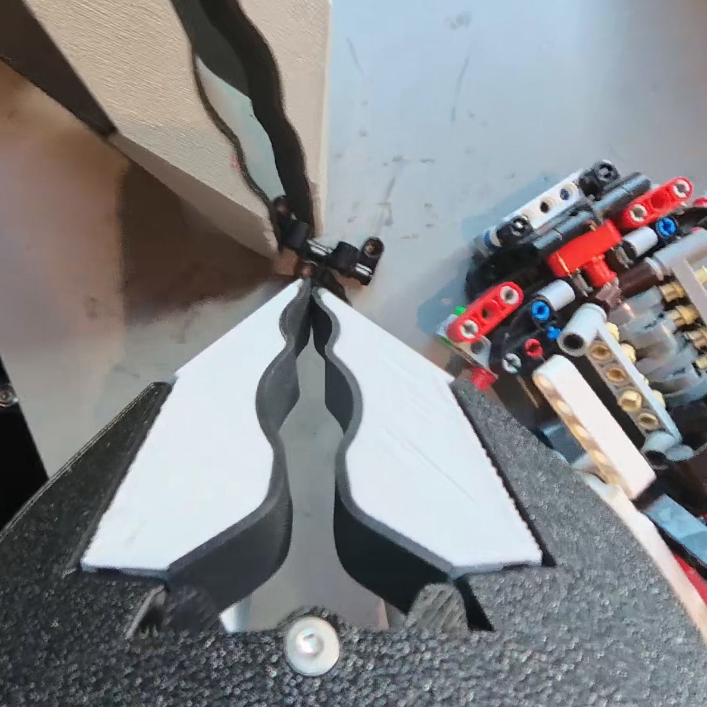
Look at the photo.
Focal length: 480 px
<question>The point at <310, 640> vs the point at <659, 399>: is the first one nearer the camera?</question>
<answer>Yes</answer>
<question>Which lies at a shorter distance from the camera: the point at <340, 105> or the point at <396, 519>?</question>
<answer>point at <396, 519></answer>
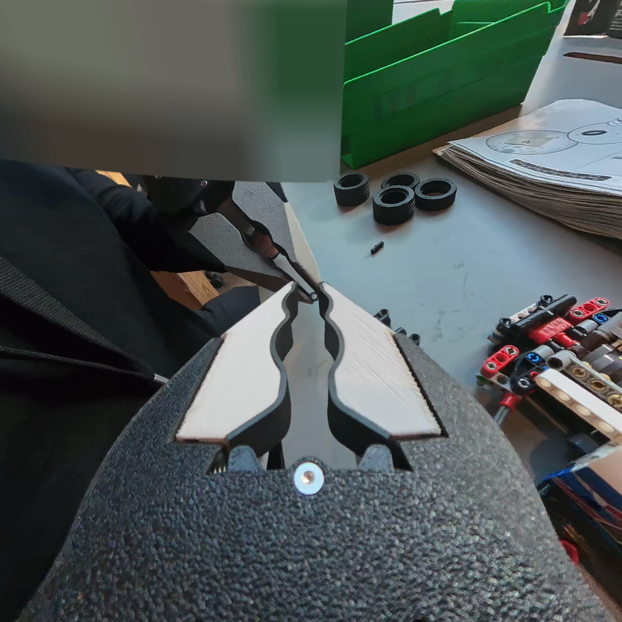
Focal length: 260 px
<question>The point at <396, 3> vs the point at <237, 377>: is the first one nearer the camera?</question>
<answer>No</answer>
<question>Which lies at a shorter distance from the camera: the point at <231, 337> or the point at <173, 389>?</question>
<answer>point at <173, 389></answer>
